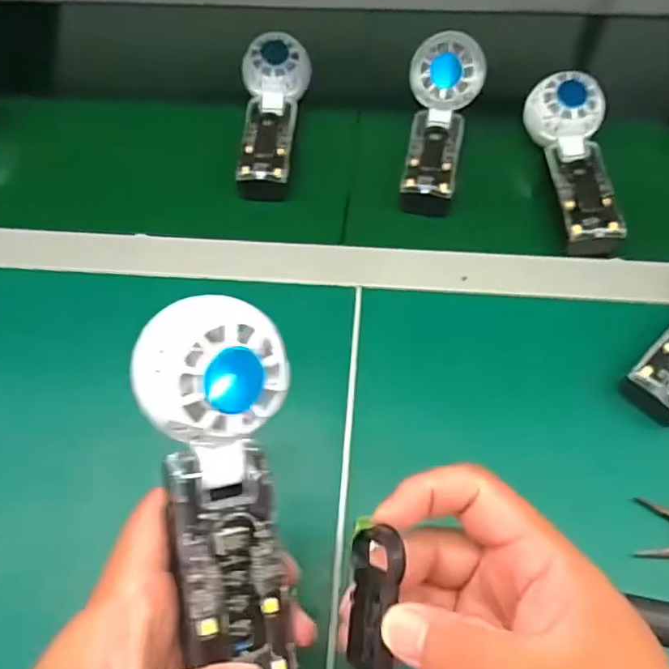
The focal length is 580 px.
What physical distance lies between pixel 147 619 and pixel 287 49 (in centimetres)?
48.9

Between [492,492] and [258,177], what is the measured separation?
35.1 cm

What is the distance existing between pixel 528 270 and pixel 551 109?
15.3 cm

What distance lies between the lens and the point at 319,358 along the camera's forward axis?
1.394ft

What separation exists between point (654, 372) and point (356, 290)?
216mm

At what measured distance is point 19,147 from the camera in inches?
24.97

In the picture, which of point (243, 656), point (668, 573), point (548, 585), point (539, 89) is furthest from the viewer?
point (539, 89)

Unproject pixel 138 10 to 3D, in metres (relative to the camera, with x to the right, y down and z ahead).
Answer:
(-0.271, -0.449, 0.799)

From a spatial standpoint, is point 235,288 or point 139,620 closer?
point 139,620

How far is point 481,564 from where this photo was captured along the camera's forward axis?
24.3 centimetres

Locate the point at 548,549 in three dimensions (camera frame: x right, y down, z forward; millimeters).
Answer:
(84, 84, 225)

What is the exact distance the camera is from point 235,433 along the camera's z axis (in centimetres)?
23.5

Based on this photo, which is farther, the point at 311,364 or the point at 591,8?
the point at 591,8

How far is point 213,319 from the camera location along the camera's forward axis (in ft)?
0.76

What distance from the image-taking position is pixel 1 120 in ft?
1.97

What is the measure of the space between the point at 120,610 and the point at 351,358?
9.53 inches

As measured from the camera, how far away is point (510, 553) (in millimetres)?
231

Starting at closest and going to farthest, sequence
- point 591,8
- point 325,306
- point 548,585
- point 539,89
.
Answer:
point 548,585 < point 325,306 < point 539,89 < point 591,8

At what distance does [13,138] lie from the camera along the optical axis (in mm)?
622

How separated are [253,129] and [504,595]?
433mm

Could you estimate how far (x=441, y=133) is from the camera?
1.670 ft

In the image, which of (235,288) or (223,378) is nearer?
(223,378)

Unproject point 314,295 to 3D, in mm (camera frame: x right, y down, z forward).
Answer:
(-16, -31, 452)
